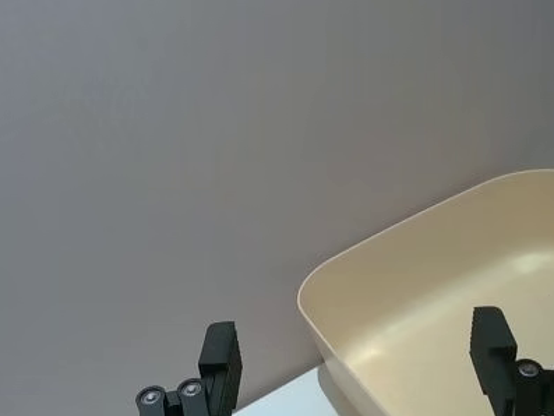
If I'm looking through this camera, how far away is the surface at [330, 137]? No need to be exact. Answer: 39 cm
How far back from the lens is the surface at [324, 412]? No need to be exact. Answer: 38 cm
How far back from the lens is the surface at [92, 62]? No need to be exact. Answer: 32 cm
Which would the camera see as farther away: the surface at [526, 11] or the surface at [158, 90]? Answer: the surface at [526, 11]
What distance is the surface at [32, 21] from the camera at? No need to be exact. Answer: 31 cm
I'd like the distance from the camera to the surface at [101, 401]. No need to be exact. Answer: 37 cm
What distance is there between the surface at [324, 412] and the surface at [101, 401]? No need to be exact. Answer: 15 cm
